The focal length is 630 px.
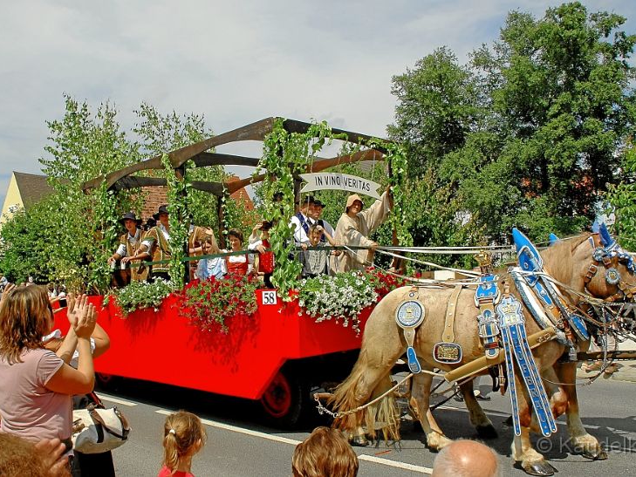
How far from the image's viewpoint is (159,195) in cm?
1726

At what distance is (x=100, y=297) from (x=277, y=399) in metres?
3.34

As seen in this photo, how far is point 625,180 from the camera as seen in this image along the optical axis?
26.3 m

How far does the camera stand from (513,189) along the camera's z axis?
1081 inches

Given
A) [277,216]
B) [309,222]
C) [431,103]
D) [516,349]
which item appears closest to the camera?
[516,349]

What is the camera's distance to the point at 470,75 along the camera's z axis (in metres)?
33.7

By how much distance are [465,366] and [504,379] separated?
0.35 metres

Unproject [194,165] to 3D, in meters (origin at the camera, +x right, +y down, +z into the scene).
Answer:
(-1.60, -0.94, 8.08)

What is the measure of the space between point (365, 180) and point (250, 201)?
19.0ft

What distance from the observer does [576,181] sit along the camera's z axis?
26.8 metres

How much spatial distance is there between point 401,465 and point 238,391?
206 cm

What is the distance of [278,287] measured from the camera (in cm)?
632

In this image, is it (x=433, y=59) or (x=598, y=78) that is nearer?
(x=598, y=78)

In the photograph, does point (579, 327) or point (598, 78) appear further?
point (598, 78)

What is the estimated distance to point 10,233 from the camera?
97.3 ft

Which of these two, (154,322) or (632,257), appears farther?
(154,322)

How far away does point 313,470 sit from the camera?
7.94 ft

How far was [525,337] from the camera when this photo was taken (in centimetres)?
524

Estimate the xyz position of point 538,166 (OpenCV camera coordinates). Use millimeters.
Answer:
(9716, -3149, 27590)

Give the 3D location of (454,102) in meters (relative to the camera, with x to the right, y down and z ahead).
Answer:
(7.22, -7.17, 33.05)

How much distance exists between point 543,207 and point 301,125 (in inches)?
866

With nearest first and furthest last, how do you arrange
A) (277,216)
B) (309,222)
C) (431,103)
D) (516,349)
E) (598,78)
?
(516,349), (277,216), (309,222), (598,78), (431,103)

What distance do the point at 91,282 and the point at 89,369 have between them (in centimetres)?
655
